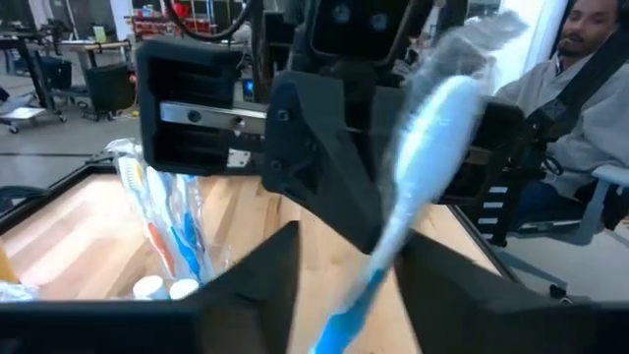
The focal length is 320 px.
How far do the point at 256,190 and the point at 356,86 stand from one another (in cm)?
55.1

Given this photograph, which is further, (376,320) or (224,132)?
(376,320)

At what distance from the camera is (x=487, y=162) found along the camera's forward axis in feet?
0.585

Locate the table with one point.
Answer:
(454, 246)

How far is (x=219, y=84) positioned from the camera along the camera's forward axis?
0.153m

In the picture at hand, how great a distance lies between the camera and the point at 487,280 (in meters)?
0.066

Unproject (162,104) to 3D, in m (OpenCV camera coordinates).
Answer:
(-0.073, -0.036, 0.150)

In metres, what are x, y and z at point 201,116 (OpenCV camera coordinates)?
(-0.056, -0.031, 0.155)

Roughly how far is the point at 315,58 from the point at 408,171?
9.4 centimetres

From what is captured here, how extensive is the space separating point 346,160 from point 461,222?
0.521 m

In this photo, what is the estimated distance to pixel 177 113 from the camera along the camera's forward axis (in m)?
0.152

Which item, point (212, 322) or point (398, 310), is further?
point (398, 310)

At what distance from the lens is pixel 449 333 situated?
69 mm

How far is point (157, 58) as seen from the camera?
0.142 metres

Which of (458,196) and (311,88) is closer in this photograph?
(311,88)

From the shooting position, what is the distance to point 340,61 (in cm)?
16.7

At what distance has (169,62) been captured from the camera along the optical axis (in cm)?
14.5

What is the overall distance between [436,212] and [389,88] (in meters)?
0.494
